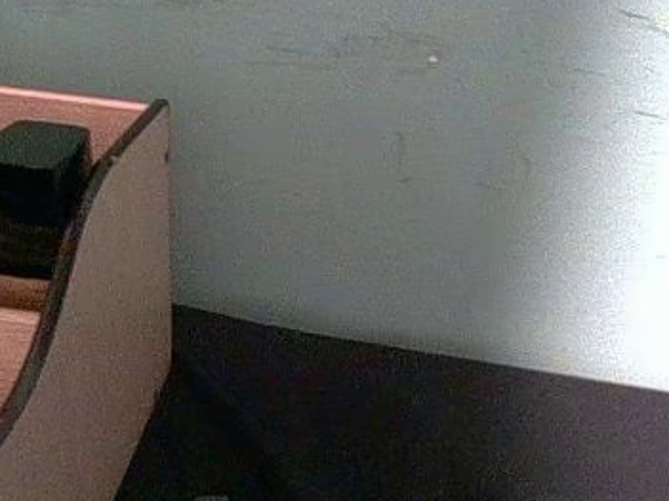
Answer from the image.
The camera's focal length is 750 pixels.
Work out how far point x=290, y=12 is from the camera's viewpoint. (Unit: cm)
approximately 35.4cm
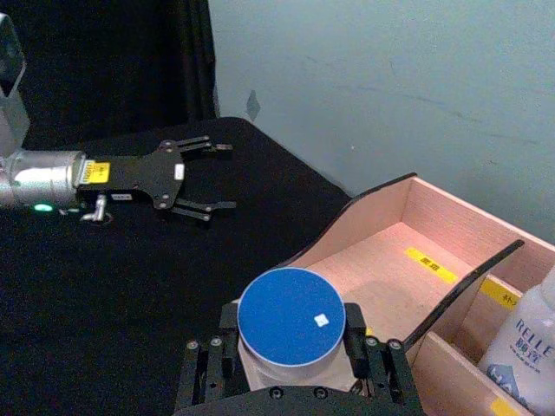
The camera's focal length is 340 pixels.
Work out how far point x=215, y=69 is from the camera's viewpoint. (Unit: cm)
approximately 91.1cm
